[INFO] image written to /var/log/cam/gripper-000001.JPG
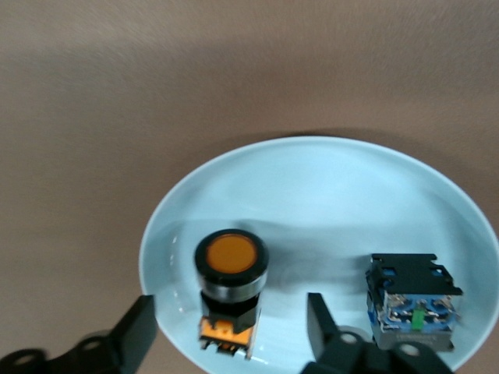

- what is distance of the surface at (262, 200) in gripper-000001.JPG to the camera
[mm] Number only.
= 155
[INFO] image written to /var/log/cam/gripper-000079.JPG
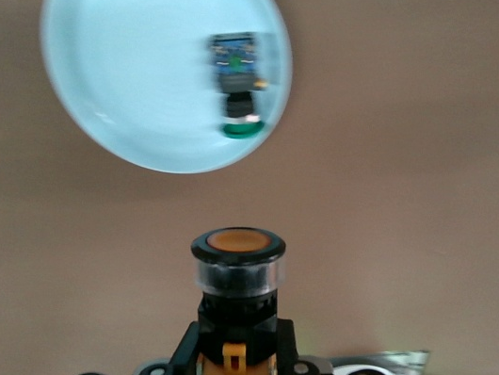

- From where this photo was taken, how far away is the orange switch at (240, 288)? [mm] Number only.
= 125
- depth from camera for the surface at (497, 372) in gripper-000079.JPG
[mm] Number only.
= 567
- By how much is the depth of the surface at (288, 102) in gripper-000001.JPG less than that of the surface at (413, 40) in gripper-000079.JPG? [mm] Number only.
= 161
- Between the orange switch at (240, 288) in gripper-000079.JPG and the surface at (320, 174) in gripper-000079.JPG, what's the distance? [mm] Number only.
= 255
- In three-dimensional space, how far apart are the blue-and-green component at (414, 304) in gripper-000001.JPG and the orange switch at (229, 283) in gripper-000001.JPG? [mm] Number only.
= 85
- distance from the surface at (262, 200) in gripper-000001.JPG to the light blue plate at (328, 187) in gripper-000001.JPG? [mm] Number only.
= 34
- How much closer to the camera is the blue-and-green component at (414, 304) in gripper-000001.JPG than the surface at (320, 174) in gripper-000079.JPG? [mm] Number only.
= 226
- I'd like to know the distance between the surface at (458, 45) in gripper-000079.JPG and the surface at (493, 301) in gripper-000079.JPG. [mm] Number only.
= 356
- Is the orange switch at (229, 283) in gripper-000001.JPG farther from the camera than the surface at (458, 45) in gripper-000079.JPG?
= no
